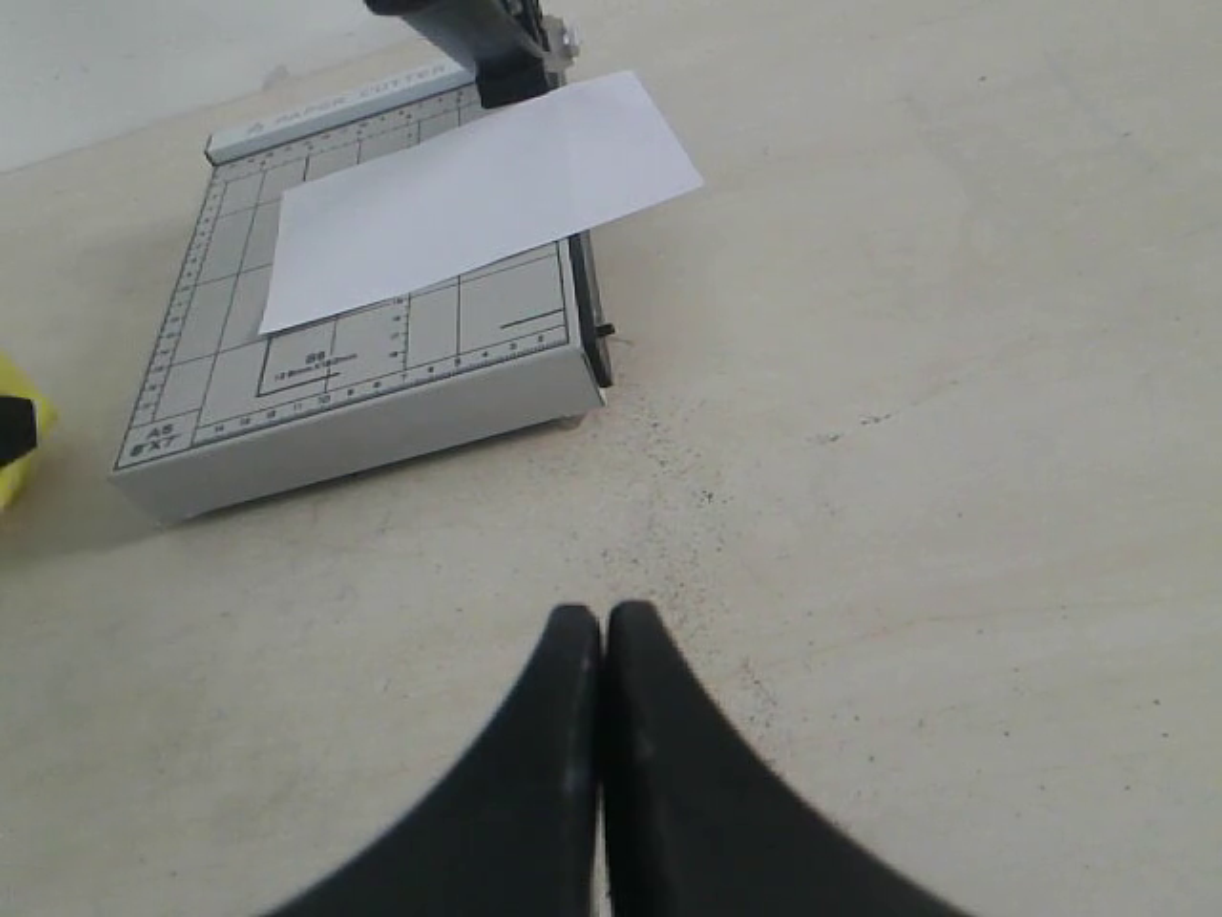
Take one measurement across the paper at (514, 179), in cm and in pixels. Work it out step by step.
Real size ≈ 17.6 cm
Edges: (273, 266), (667, 125)
Apparent size = sqrt((667 - 273)^2 + (266 - 125)^2) = 418 px
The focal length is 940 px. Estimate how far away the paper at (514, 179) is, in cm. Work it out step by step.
Depth = focal length * real size / apparent size = 940 * 17.6 / 418 = 39.6 cm
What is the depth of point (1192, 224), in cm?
32.2
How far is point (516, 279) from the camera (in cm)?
34.8
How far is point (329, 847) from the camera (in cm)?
26.5
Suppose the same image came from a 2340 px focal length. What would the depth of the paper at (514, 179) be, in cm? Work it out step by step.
Depth = focal length * real size / apparent size = 2340 * 17.6 / 418 = 98.5 cm
